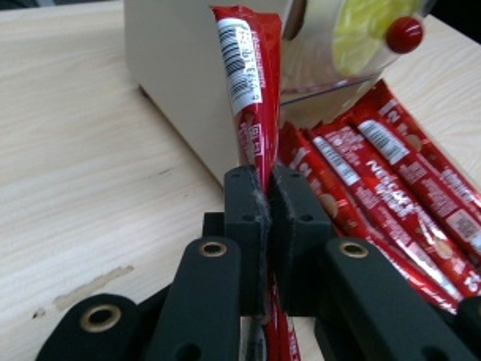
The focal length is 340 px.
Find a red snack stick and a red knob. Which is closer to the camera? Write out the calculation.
Red snack stick: at (453, 212), depth ≈ 19.9 cm
Red knob: at (404, 35), depth ≈ 16.1 cm
Compare the depths: 16.1 < 19.9
Closer to the camera: red knob
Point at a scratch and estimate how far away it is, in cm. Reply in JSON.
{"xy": [89, 287], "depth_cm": 19.4}
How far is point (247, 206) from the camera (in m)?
0.08
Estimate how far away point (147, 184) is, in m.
0.25
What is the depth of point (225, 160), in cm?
21.8
